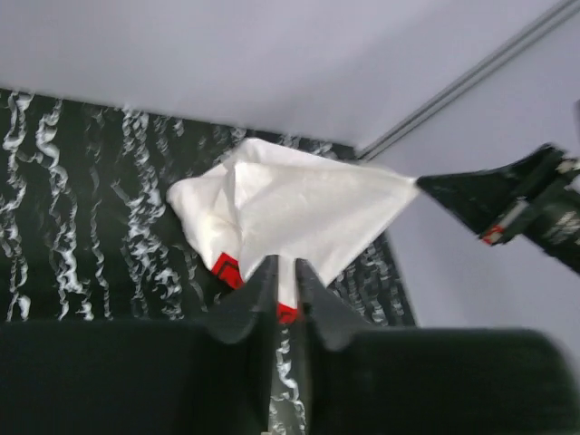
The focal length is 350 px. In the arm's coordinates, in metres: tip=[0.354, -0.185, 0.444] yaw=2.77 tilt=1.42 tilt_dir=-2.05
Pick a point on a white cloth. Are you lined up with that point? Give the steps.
White cloth: pixel (288, 203)
Spot straight below the gripper: (105, 369)
Error right in the image ≈ 0.153 m
Error up in the image ≈ 0.209 m
Image right, in the arm's axes = (cos(yaw), sin(yaw)) = (cos(2.77), sin(2.77)) = (-0.932, 0.363)
Image up, in the arm's axes = (-sin(yaw), cos(yaw)) = (-0.363, -0.932)
Move = error right · image right + error up · image up = 0.153 · (-0.932, 0.363) + 0.209 · (-0.363, -0.932) = (-0.218, -0.139) m
New position = tip + move = (0.354, -0.185) + (-0.218, -0.139) = (0.136, -0.324) m
Distance to move = √((-0.218)² + (-0.139)²) = 0.259 m
Lined up (within 0.02 m)? 0.259 ≥ 0.02, so no
